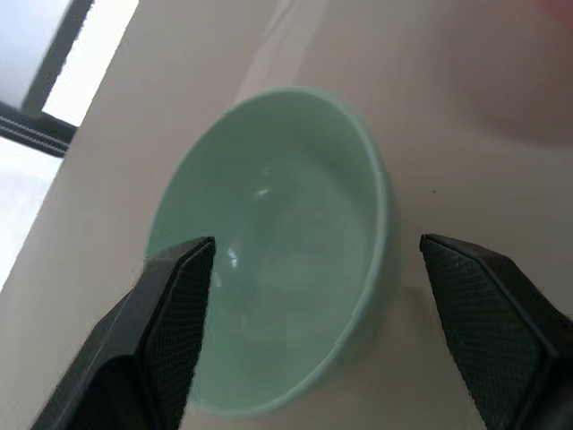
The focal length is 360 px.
Input: Measure the bowl at 277,242 to point 287,72, straight line. (in centimetres) A rough figure will do.
Output: 14 cm.
Input: Which would the camera see as farther away: point 474,277 or the bowl at 277,242?
Output: The bowl at 277,242.
Input: Which of these is closer to the viewer: point 439,287 or point 287,72?
Output: Point 439,287.
Input: What distance separates point 61,49 from the camera? (in centimetres) A rough figure will do.
Output: 77 cm.
Input: Which is further into the scene, point 480,271 or point 304,176?
Output: Point 304,176.
Input: From this vantage point, how far off is point 317,238? (in centimetres) A rough figure will do.
Output: 17 cm.
Input: Compute the norm of the vector from point 304,176 to point 61,49. (in centimetres) A rough figure will do.
Output: 86 cm.
